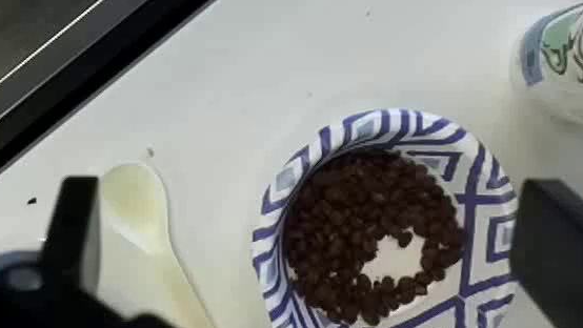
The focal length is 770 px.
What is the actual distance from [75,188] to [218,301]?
311mm

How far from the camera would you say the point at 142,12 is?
42.2 cm

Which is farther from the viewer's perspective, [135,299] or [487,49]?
[487,49]

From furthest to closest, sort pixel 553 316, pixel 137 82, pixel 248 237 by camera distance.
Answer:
pixel 248 237 > pixel 137 82 > pixel 553 316

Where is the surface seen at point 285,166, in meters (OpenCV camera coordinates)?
(-0.004, 0.001, 0.414)

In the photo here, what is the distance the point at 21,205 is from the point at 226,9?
0.158 metres

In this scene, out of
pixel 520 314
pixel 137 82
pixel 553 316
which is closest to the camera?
pixel 553 316

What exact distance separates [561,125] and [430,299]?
0.415ft

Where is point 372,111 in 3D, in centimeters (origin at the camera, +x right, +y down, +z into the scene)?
(4.1, -2.8, 42.4)

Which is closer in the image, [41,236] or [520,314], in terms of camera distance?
[41,236]

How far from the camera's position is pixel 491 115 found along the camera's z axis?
1.542 feet

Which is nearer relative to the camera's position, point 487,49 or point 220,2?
point 220,2

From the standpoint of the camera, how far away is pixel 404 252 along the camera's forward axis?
0.466 m

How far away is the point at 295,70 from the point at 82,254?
0.323 metres

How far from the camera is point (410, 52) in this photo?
453 mm

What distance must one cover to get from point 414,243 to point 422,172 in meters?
0.042

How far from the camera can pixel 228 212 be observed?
1.448 ft

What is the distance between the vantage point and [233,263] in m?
0.446

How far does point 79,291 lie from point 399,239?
0.365 metres

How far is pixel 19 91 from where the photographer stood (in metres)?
0.419

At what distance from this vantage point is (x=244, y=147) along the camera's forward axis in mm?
438

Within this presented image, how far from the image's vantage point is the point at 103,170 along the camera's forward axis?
1.384 ft

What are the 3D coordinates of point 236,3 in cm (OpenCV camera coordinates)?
(-3.1, -8.9, 42.6)
